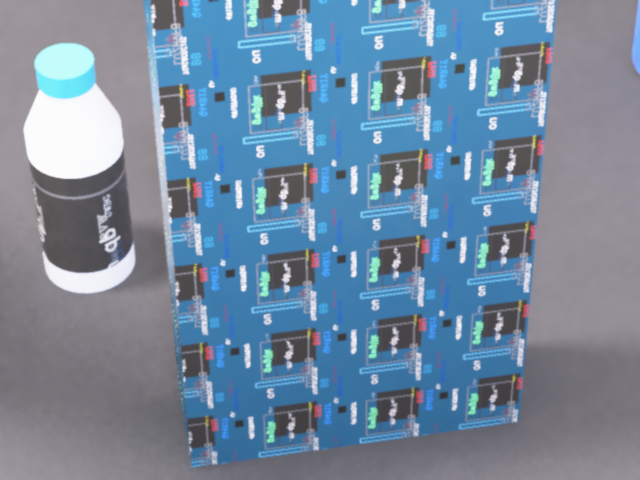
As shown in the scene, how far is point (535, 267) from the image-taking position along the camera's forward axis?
3.526 ft

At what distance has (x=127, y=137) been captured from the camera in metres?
1.162

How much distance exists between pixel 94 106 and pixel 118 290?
0.121 metres

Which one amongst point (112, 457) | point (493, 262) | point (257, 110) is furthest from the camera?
point (112, 457)

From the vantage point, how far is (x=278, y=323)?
0.909 metres

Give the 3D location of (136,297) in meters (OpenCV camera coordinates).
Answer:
(-0.102, 0.032, 1.061)

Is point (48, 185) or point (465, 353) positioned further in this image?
point (48, 185)

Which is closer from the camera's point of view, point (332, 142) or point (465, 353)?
point (332, 142)

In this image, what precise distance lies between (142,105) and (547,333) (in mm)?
307

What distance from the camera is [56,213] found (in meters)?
1.026

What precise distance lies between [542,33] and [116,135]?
0.281 meters

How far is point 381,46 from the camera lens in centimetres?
80.7

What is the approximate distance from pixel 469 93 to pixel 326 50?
71 millimetres

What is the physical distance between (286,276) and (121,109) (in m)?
0.327

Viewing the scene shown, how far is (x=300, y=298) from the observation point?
35.45 inches

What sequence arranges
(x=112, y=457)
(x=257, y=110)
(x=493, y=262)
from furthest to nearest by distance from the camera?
1. (x=112, y=457)
2. (x=493, y=262)
3. (x=257, y=110)

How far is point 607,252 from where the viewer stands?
108.3 centimetres

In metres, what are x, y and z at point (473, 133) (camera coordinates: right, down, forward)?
(0.068, -0.047, 0.849)

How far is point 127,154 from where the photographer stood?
1.150m

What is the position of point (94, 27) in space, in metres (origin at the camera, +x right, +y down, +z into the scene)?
(-0.147, -0.139, 1.244)

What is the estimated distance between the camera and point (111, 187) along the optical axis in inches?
40.24

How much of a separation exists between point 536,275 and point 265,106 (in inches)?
11.84
